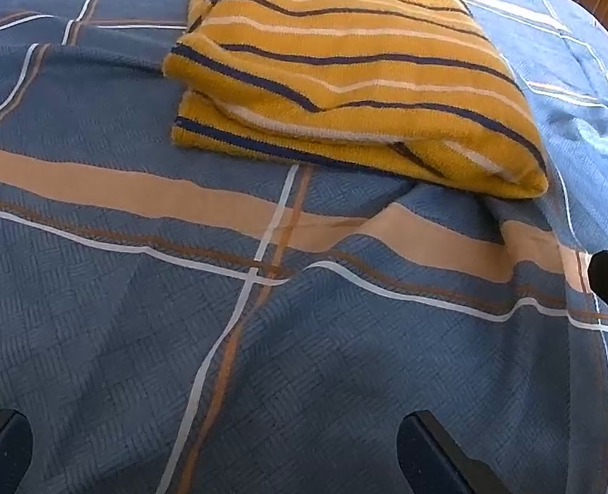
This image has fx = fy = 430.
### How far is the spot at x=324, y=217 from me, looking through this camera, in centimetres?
That's 19.5 cm.

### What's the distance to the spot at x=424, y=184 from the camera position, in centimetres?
Around 21.8 cm.

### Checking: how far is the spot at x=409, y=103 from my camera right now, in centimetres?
Approximately 20.1 cm.

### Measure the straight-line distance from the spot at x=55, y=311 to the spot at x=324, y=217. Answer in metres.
roughly 0.119 m

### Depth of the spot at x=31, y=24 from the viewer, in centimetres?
Approximately 25.4 cm.

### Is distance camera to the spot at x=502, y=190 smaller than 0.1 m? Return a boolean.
False

